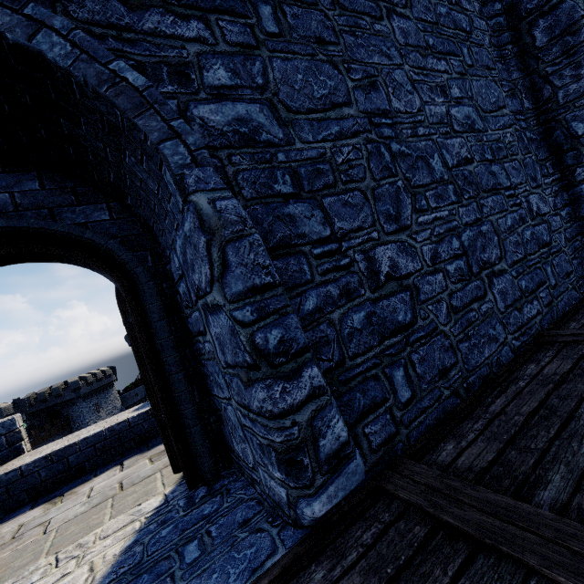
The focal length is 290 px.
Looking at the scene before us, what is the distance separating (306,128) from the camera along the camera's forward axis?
8.68 ft

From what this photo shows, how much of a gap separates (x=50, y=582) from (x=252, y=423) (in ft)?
7.26

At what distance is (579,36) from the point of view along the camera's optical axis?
15.3 feet

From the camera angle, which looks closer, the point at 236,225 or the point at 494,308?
the point at 236,225

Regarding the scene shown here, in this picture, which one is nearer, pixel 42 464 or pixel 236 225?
pixel 236 225

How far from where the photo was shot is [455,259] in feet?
10.9

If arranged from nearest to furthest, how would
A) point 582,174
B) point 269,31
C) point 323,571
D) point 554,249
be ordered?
point 323,571, point 269,31, point 554,249, point 582,174

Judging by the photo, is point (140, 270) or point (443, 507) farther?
point (140, 270)

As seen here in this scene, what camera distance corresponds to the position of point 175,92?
212 centimetres

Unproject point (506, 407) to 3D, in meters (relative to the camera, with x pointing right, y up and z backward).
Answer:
(1.93, -1.04, -2.63)

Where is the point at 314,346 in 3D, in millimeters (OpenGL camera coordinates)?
(172, -419, -2252)

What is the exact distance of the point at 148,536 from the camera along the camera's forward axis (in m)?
2.52

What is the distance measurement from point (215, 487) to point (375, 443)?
5.59ft

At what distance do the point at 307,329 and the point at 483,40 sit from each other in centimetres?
593

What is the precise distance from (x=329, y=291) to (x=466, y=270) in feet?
6.46

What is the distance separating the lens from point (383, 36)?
3.49 meters

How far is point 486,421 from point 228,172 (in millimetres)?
2990

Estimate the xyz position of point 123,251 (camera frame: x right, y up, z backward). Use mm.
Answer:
(-1651, 398, -2863)

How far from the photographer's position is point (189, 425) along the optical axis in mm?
2863

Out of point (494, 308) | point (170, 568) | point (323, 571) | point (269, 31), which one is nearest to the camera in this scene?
point (323, 571)

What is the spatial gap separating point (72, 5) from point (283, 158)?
1.64 m

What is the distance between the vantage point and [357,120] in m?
2.99

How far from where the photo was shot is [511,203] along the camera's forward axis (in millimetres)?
4195
